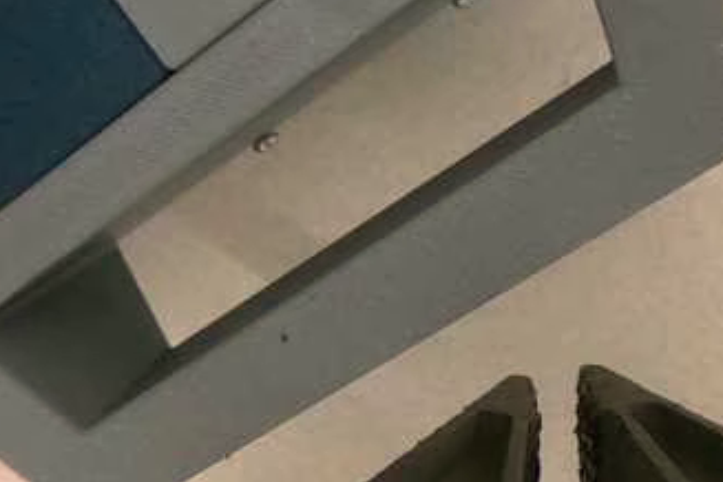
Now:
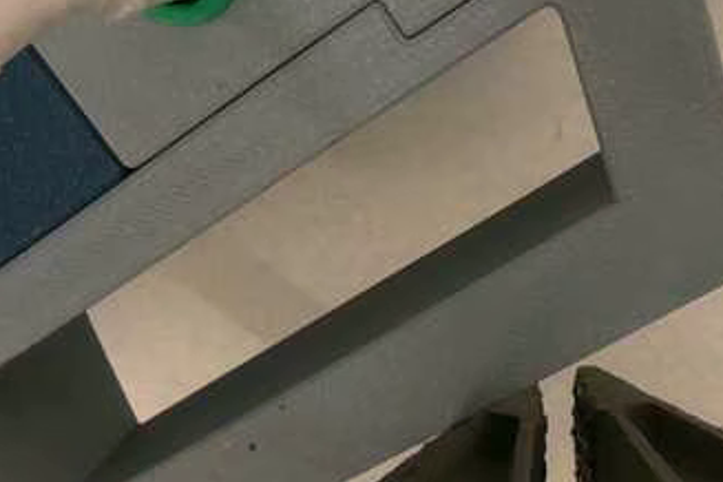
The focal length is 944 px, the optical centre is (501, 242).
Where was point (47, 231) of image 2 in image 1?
[94, 133]
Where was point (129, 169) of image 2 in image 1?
[170, 70]
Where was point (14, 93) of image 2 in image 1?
[64, 2]
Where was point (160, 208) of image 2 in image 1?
[199, 107]
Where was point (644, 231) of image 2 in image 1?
[647, 111]
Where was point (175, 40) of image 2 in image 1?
out of view
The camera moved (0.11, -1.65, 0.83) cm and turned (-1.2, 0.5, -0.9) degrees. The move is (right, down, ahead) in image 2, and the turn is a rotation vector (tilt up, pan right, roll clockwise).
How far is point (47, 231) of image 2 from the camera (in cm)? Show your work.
Same point in image 1: (94, 133)
Lens distortion: small
Without the rotation = (94, 133) rotated by (1.2, -0.5, 0.9) degrees = (85, 106)
Shift in y = 106 - 231 = -125 px
Pixels from centre = 106 - 242 = -136 px
Depth = (focal length · move down - pixels from centre · move ahead) / shift = (944 · (-1.65) - (-136) · 0.83) / (-125) = (-1557.6 - (-112.88)) / (-125) = -1444.72 / (-125) = 11.6 cm
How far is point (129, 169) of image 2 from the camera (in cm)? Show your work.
Same point in image 1: (170, 70)
Lens distortion: small
Without the rotation = (170, 70) rotated by (1.2, -0.5, 0.9) degrees = (162, 44)
Shift in y = 44 - 169 = -125 px
Pixels from centre = 44 - 242 = -198 px
Depth = (focal length · move down - pixels from centre · move ahead) / shift = (944 · (-1.65) - (-198) · 0.83) / (-125) = (-1557.6 - (-164.34)) / (-125) = -1393.26 / (-125) = 11.1 cm
